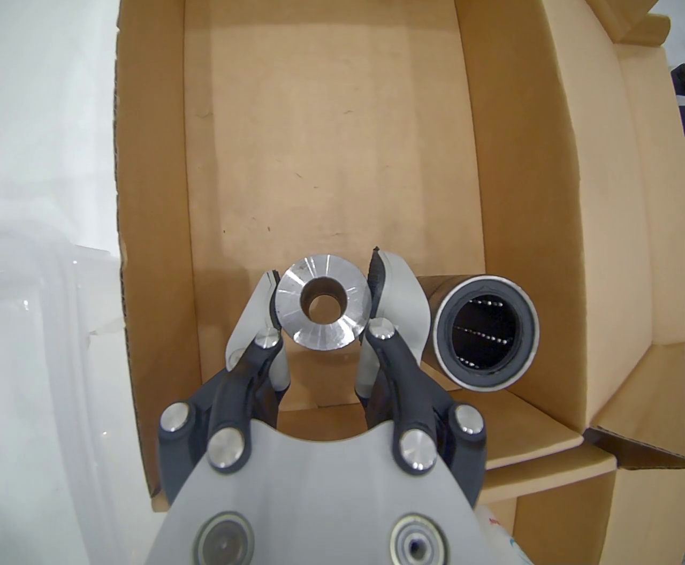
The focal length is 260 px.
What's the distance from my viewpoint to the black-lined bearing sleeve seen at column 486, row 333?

12.4cm.

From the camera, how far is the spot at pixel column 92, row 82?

16.2cm.

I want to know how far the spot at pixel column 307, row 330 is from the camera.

10.3cm.

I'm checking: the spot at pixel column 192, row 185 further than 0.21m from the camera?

No.

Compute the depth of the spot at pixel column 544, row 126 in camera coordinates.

13.1cm.

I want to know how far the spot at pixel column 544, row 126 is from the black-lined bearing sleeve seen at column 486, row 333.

11.7cm.

